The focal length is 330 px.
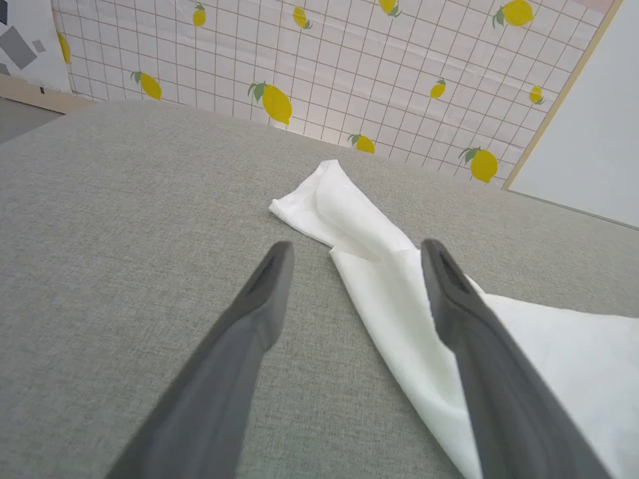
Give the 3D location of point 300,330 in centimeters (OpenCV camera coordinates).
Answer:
(-1.0, 4.8, 17.4)

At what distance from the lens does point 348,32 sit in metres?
0.706

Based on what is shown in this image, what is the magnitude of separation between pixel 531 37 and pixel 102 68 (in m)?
1.049

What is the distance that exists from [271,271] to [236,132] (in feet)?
0.945

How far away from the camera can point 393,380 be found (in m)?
0.162

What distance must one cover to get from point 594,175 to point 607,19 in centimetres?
54.5

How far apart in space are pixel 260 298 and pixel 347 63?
799 mm

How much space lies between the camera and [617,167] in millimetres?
946

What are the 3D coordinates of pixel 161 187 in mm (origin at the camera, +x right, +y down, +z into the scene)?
(-114, -38, 243)

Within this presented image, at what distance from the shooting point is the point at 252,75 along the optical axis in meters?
0.802

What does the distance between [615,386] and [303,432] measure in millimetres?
183

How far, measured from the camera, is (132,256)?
0.192m

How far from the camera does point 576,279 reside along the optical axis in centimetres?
25.2

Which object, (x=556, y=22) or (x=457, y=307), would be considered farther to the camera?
(x=556, y=22)

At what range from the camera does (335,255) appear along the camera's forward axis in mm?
208

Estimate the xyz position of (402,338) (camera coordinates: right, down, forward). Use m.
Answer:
(0.044, 0.052, 0.169)

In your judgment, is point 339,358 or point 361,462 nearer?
point 361,462

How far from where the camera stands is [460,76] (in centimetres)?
72.0

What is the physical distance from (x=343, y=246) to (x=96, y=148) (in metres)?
0.222

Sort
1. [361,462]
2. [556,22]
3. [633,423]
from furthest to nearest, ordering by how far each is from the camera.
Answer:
[556,22] > [633,423] > [361,462]

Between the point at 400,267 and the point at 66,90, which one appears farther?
the point at 66,90

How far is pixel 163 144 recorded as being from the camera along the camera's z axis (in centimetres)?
29.3

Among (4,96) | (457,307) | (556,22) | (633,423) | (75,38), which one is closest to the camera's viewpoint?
(457,307)
